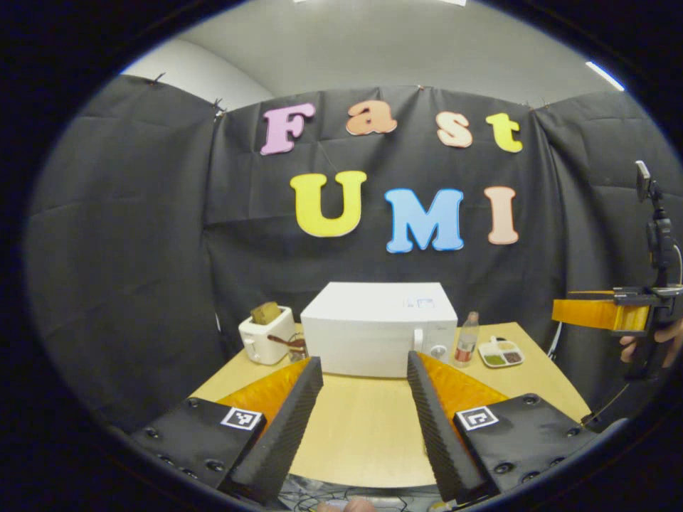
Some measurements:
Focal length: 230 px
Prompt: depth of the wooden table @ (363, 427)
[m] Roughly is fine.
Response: 0.40

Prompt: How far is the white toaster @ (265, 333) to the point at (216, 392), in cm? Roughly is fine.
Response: 30

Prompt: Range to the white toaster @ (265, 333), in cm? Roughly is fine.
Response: 67

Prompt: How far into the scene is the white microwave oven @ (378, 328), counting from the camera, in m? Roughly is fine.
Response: 0.56

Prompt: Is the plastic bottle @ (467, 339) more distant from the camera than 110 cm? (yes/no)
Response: no

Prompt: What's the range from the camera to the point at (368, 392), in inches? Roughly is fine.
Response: 21

